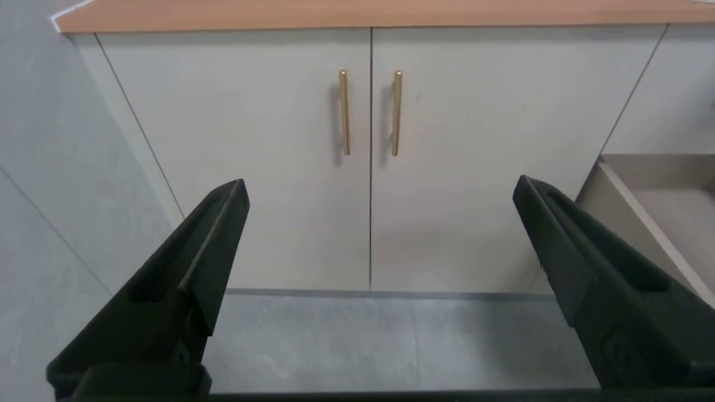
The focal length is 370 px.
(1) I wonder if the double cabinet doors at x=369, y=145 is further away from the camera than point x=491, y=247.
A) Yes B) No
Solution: B
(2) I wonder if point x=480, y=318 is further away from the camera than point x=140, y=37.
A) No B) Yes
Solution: B
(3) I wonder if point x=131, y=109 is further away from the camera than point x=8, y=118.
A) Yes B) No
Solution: A
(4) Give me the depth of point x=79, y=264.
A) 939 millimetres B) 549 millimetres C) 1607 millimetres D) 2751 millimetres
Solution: B
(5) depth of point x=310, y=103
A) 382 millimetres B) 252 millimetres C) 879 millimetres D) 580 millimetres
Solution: D
